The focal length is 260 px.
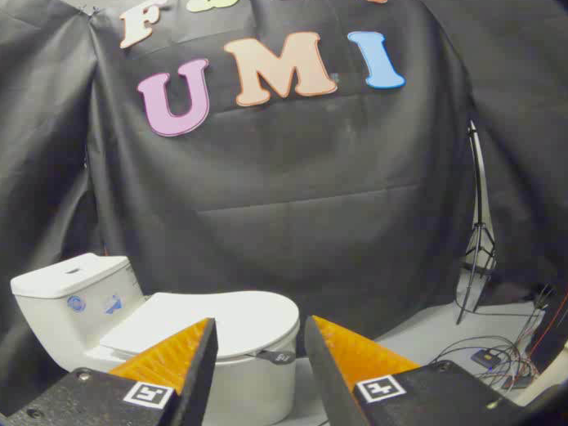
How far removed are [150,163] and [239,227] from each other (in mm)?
430

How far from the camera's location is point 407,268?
893 mm

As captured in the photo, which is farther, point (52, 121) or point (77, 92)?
point (77, 92)

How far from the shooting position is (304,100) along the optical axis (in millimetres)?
814

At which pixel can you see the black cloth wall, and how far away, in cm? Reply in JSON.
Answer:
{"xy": [306, 189], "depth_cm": 84.9}

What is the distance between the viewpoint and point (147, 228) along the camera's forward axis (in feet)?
2.889

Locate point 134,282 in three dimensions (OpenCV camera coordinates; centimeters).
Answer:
(-40.2, 22.3, 61.1)

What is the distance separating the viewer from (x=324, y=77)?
0.791 m

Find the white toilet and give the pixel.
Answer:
[257, 394]

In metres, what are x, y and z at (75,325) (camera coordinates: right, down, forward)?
(-0.419, 0.275, 0.360)

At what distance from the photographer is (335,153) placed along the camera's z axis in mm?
834

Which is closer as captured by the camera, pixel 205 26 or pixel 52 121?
pixel 52 121

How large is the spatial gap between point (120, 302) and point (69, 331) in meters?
0.188

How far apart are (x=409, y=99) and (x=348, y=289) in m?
0.822

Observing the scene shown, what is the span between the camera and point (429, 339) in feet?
2.807

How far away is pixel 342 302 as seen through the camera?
90.3 centimetres

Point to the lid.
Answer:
[224, 320]

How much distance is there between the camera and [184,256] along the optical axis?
89.0 cm

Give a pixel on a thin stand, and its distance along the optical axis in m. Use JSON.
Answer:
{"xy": [476, 247], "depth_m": 0.959}

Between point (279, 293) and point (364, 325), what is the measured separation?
387 millimetres

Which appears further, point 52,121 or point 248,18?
point 248,18
